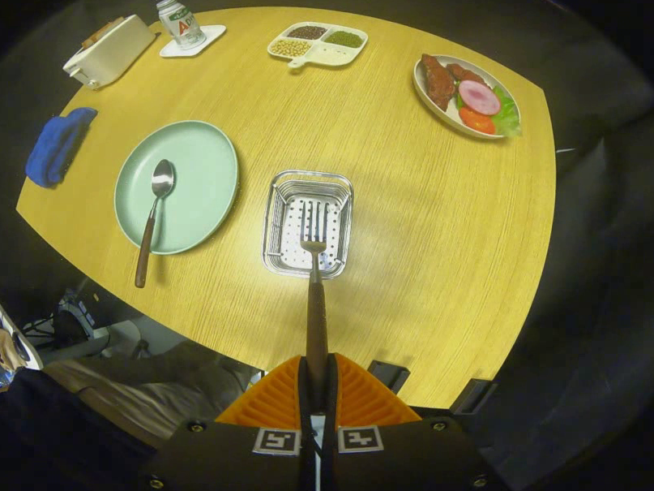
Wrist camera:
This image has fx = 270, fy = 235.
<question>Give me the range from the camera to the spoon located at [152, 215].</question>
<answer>30.3 centimeters</answer>
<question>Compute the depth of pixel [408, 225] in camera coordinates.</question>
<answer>33.4 centimeters</answer>
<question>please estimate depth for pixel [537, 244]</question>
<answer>33.5 centimeters</answer>
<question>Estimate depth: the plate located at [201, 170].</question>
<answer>33.0 centimeters</answer>
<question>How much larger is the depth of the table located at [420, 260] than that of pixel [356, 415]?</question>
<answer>24.8 centimeters</answer>
